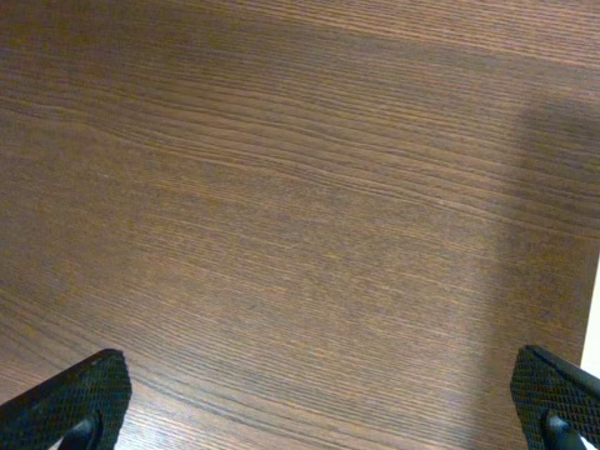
Input: Estimate the camera's range to the spot at [256, 109].
Output: ~28.2 centimeters
Input: Could you tell me how far apart the spot at [95, 101] and the spot at [358, 354] really are?
Output: ~26.2 centimeters
Input: Distance between the spot at [15, 388] and the spot at [583, 255] please
Output: ~39.3 centimeters
